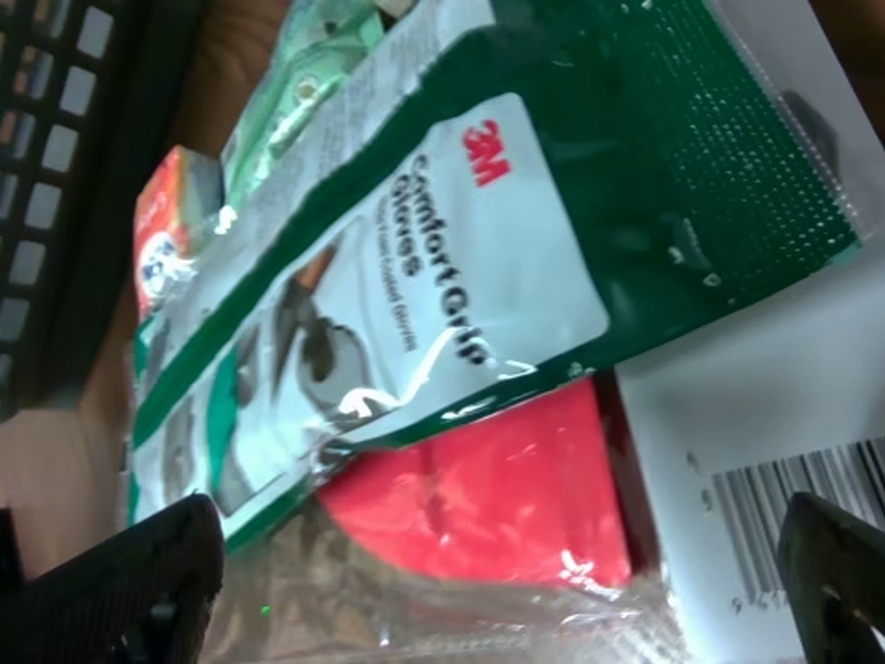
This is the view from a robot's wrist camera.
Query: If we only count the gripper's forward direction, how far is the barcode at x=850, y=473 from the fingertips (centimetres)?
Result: 2.1 cm
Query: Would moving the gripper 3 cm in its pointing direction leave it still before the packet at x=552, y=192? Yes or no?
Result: yes
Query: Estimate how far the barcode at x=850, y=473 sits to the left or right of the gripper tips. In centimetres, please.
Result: 6.9 cm to the right
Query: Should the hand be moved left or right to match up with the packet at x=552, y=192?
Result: right
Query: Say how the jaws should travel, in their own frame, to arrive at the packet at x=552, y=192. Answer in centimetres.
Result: 1.2 cm to the right, 4.7 cm up, 4.5 cm forward
